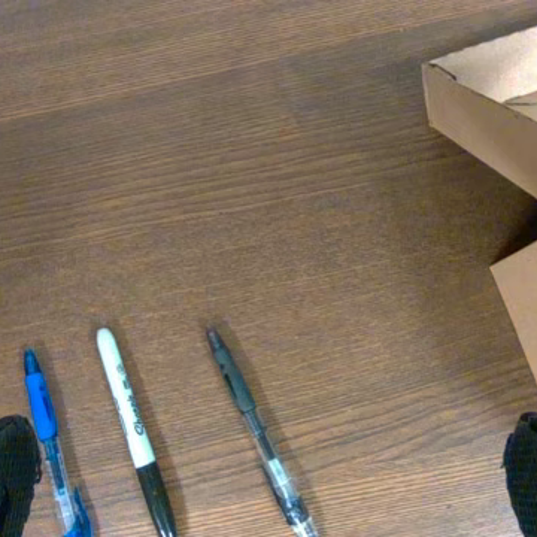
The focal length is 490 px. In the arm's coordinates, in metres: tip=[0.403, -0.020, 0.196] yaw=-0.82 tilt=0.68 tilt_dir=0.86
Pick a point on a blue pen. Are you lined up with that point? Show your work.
Blue pen: pixel (67, 513)
Going straight down, the gripper lands at: (308, 397)
Offset right in the picture ≈ -0.143 m
Offset up in the picture ≈ -0.069 m
Picture right, in the arm's axes = (cos(yaw), sin(yaw)) = (cos(-0.82), sin(-0.82)) = (0.682, -0.731)
Picture up, in the arm's axes = (-sin(yaw), cos(yaw)) = (0.731, 0.682)
Move = offset right × picture right + offset up × picture up = -0.143 × (0.682, -0.731) + (-0.069) × (0.731, 0.682) = (-0.148, 0.057) m
Target = tip + move = (0.403, -0.020) + (-0.148, 0.057) = (0.255, 0.037) m
Distance to move = √((-0.148)² + 0.057²) = 0.159 m
Lined up (within 0.02 m)? 0.159 ≥ 0.02, so no
